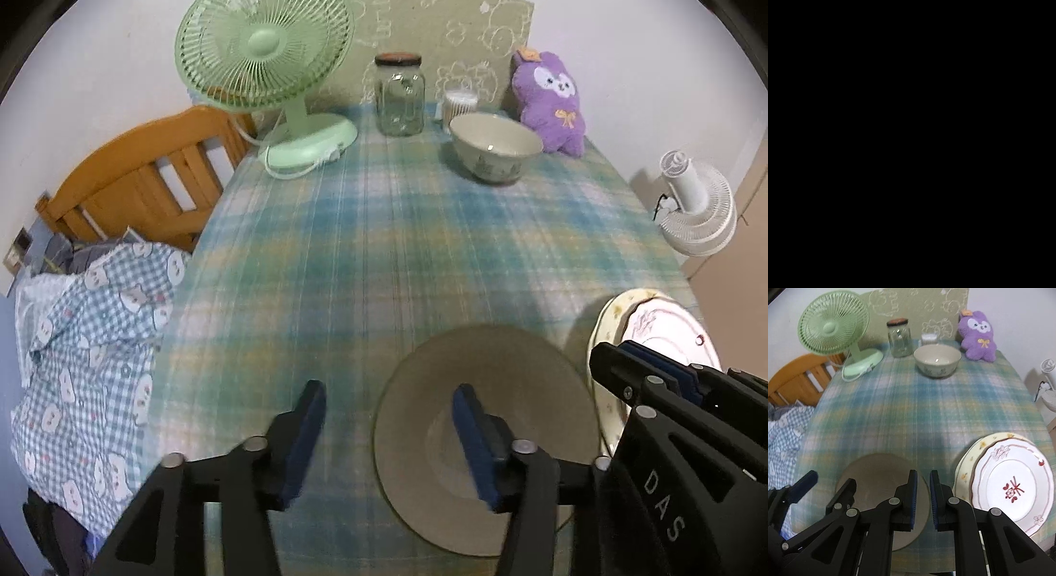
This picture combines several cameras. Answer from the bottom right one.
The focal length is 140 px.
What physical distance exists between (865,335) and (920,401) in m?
0.437

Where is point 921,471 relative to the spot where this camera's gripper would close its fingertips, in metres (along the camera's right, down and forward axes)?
(0.005, 0.026, 0.110)

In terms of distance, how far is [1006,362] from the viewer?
0.389 meters

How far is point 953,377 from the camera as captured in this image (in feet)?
1.159

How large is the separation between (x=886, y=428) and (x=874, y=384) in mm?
168

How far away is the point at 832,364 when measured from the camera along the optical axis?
0.531 m

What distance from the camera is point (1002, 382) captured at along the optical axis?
0.333 metres

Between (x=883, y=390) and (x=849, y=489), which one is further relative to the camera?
(x=883, y=390)

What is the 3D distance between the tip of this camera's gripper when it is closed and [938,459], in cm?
12.3

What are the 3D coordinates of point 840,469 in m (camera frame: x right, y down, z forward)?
(-0.153, 0.077, 0.255)

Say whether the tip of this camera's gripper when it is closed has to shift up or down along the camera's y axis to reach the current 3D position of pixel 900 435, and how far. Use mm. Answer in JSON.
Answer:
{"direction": "up", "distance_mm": 37}

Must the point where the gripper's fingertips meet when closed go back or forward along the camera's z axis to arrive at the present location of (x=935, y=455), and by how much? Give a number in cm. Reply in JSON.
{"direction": "forward", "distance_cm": 12.1}

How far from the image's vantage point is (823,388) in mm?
678

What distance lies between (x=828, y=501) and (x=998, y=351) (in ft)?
2.565

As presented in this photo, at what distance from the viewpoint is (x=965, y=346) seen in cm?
38.2

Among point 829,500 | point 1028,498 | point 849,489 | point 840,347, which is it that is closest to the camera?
point 849,489

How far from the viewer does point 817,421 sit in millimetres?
336

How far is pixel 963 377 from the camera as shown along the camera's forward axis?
0.350 metres

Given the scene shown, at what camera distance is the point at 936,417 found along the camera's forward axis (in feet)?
0.949

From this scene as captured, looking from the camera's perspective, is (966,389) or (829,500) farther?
(966,389)

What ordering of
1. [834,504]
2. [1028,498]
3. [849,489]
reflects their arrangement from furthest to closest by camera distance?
[1028,498] → [849,489] → [834,504]

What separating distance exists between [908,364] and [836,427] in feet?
0.941

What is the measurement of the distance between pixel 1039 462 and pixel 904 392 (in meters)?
0.343

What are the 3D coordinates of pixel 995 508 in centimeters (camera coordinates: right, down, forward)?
(4.9, 4.5, 6.0)

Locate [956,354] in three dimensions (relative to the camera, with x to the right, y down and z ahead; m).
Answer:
(0.115, -0.212, 0.314)

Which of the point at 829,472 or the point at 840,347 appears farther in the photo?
the point at 840,347

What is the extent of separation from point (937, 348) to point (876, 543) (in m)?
0.426
